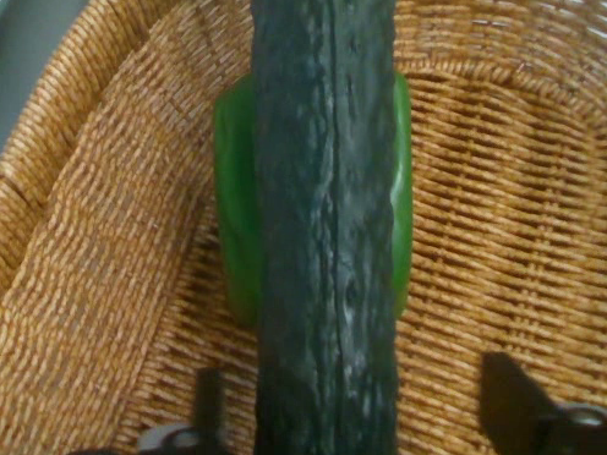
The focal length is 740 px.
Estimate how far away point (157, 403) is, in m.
0.26
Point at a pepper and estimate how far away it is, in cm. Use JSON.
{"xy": [235, 220], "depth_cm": 22.0}
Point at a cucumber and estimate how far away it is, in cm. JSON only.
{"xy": [324, 220], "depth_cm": 17.7}
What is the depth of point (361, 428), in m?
0.17
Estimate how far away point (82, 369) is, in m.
0.25
